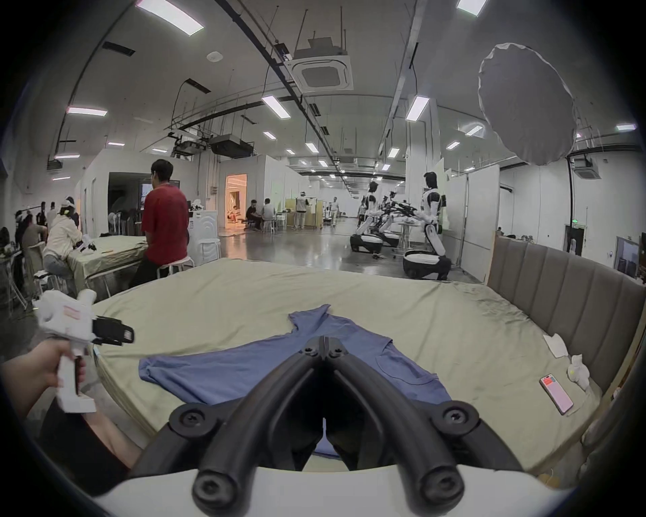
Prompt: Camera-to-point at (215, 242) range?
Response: 2.36 meters

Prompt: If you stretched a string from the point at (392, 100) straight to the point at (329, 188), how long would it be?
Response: 4.49 meters

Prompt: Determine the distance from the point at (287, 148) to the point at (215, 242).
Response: 7.23 meters

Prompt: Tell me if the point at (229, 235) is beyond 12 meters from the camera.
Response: no

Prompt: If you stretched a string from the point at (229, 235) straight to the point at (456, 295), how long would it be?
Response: 6.44 meters

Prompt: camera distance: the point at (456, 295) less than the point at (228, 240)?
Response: yes

